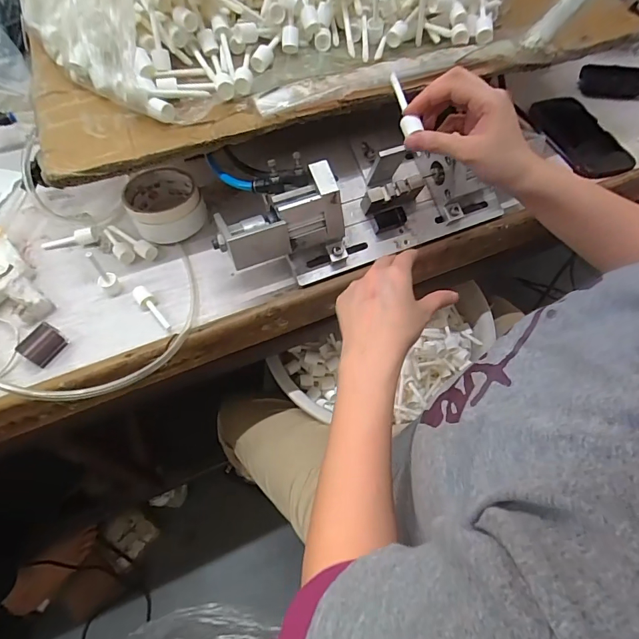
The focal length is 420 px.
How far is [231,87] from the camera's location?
43.8cm

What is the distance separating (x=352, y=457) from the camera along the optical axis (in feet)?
1.003

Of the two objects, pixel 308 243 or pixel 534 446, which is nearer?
pixel 534 446

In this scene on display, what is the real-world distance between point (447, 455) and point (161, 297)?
0.360 metres

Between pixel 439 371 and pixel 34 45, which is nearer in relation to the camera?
pixel 34 45

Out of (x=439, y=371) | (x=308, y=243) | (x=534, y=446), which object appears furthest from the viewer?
(x=439, y=371)

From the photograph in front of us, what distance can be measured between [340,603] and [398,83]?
456 mm

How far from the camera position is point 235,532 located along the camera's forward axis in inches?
41.61

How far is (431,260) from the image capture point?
52.6 centimetres

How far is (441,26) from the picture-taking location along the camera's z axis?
0.491 metres

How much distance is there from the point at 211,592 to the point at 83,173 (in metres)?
0.922

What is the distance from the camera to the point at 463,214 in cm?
52.3

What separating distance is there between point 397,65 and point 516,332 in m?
0.334

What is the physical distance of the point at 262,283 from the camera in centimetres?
49.4

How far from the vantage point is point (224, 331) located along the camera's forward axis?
0.461 metres

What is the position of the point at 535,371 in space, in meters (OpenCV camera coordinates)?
(0.127, 0.030, 0.248)

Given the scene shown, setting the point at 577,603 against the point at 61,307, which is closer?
the point at 577,603

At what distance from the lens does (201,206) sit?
0.527m

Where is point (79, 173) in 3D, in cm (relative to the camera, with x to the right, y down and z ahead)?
(-22.6, -13.7, 39.6)

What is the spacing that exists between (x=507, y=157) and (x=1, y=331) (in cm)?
53.8

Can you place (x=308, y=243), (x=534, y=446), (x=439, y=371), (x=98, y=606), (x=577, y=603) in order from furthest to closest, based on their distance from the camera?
1. (x=98, y=606)
2. (x=439, y=371)
3. (x=308, y=243)
4. (x=534, y=446)
5. (x=577, y=603)

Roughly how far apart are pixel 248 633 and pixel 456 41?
2.444 feet

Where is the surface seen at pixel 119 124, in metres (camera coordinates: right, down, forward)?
(-0.205, -0.200, 0.432)
